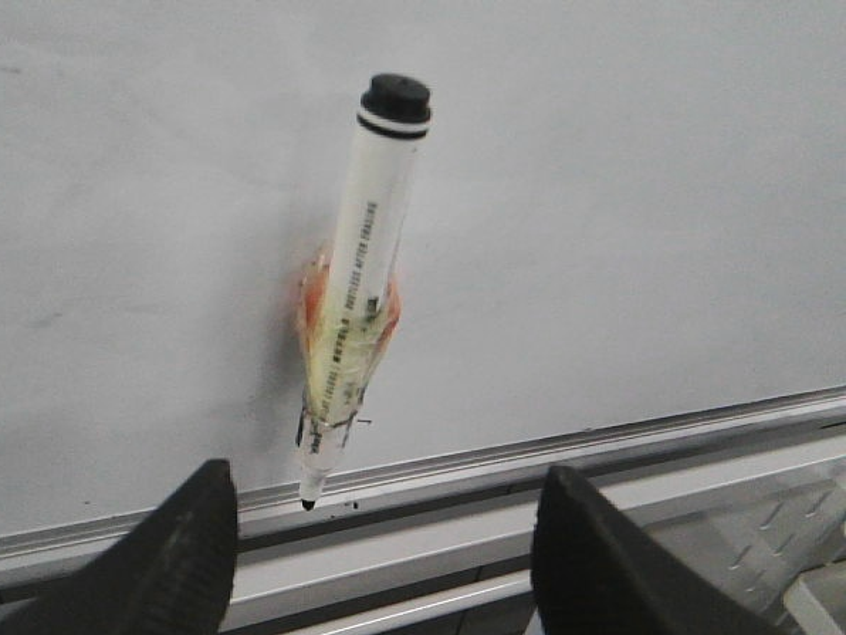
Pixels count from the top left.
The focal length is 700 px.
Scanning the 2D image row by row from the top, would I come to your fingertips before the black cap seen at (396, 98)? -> No.
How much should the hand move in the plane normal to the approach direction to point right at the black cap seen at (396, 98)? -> You'd move 2 millimetres to the right and 63 millimetres up.
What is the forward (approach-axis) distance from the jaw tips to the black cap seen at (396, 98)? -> 46 millimetres ahead.
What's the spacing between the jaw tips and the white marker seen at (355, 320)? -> 64 millimetres, roughly.
